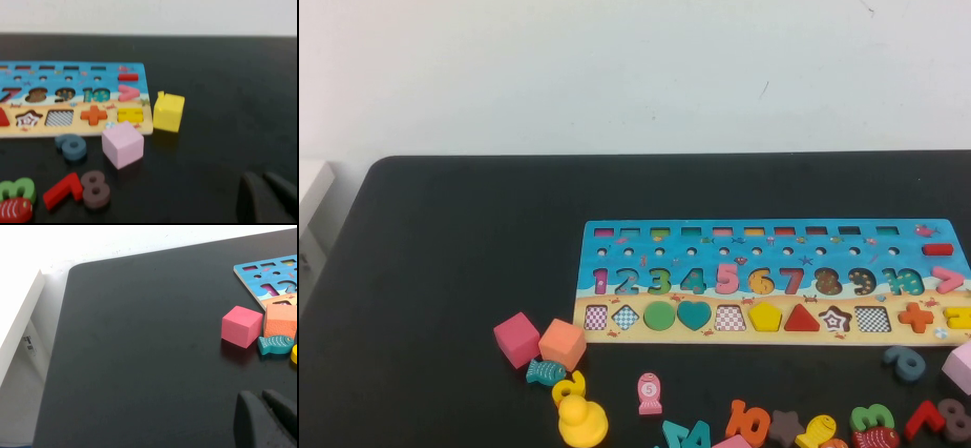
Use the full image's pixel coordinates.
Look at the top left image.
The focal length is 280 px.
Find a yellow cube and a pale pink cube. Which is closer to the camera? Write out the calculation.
Yellow cube: at (169, 112), depth ≈ 32.1 cm
Pale pink cube: at (123, 143), depth ≈ 27.0 cm
Comparison: 27.0 < 32.1
Answer: pale pink cube
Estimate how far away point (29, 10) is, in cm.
58.3
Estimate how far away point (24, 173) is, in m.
0.27
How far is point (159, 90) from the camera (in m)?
0.40
